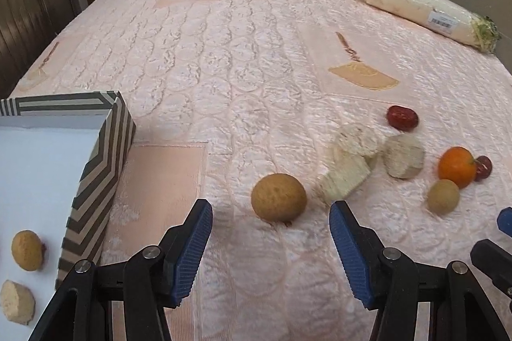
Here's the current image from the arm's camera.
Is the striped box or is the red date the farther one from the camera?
red date
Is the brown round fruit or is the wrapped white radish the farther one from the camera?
wrapped white radish
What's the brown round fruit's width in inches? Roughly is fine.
1
